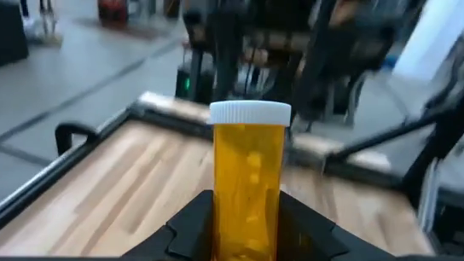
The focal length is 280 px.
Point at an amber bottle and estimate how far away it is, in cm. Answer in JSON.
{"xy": [245, 205], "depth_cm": 8.5}
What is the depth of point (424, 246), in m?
0.54
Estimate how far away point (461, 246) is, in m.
0.69
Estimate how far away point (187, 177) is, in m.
0.59
